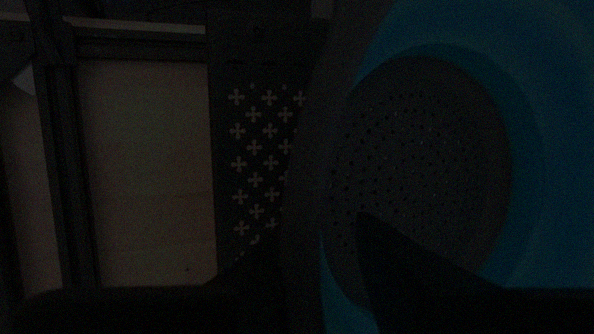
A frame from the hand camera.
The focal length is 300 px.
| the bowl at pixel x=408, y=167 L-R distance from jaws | Right 0.05 m. |
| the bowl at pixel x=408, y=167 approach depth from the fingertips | 0.06 m. |
